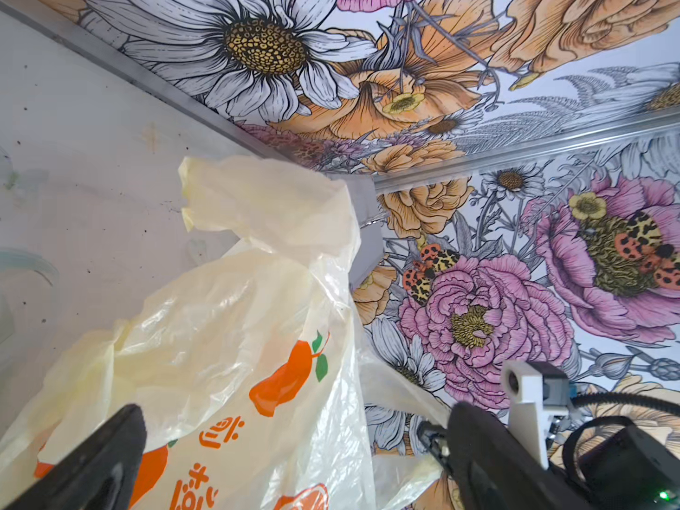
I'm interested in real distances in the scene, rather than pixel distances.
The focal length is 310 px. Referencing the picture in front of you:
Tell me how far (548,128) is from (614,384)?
51.0 cm

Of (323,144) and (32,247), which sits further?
(323,144)

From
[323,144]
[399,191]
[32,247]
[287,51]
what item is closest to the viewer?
[32,247]

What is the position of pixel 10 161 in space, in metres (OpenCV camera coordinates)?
(-0.261, -0.069, 0.212)

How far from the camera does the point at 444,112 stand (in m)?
0.58

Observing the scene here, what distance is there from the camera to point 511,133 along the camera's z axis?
71.6 cm

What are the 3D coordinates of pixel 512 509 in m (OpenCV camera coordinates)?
(0.036, 0.051, 0.075)

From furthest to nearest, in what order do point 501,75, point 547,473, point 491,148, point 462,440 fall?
point 491,148 → point 501,75 → point 462,440 → point 547,473

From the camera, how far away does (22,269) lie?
215mm

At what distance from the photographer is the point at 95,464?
0.07 metres

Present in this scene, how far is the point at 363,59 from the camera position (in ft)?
1.34

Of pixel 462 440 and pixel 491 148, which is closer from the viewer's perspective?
pixel 462 440

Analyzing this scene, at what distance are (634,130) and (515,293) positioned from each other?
37.3 centimetres

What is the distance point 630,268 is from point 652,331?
0.12 meters

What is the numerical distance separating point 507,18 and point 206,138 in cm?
39.8

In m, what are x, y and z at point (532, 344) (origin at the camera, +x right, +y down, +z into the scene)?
(0.427, 0.187, 0.779)

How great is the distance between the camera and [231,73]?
1.276ft

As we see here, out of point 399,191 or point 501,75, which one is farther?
point 399,191

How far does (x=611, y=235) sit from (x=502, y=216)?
19.8cm

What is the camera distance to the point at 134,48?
324 millimetres

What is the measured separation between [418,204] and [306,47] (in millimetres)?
575

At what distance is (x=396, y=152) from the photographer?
73.6 centimetres

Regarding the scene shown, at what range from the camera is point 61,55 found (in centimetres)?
25.3
